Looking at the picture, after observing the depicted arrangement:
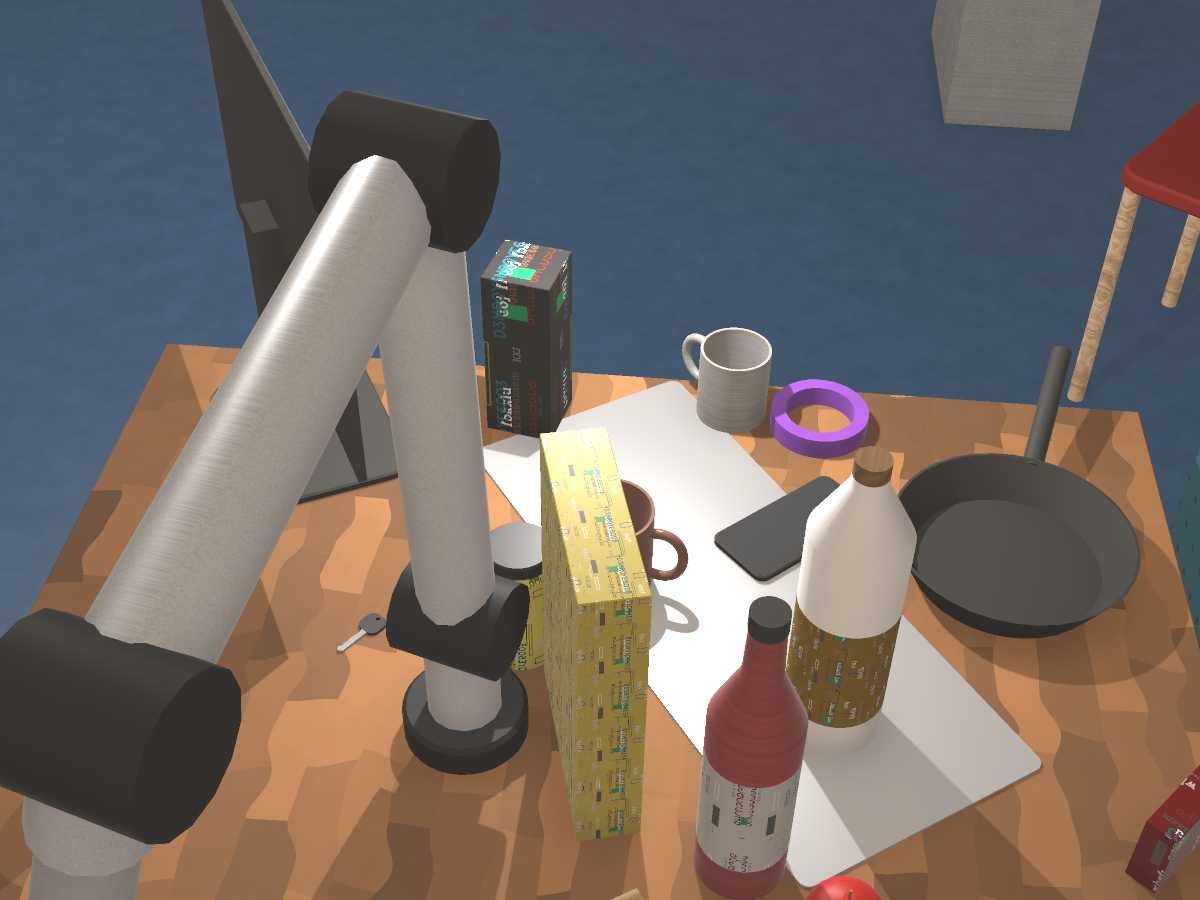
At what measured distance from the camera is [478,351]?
279.7 centimetres

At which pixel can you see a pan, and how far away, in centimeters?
[1020,535], 155.2 centimeters

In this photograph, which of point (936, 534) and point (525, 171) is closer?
point (936, 534)

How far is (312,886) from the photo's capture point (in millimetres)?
1241

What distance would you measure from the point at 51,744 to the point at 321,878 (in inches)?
24.41

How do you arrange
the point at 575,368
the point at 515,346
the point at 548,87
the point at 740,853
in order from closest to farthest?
1. the point at 740,853
2. the point at 515,346
3. the point at 575,368
4. the point at 548,87

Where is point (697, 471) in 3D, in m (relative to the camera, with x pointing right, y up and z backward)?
(0.103, -0.023, -1.621)

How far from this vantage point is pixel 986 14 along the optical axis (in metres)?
3.265

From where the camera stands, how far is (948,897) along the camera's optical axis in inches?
48.84

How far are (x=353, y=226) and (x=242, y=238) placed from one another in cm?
227.9

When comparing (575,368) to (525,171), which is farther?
(525,171)

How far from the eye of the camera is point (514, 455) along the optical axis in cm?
163.7

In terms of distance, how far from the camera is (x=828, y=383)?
1.702 metres

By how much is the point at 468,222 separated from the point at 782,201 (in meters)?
2.315

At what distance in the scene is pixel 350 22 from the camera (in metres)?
3.792

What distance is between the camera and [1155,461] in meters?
2.591

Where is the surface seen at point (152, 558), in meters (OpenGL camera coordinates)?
(-0.214, -0.052, -0.729)

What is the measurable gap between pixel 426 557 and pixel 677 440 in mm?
539

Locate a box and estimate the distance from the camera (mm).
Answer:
(594, 631), 1106 mm
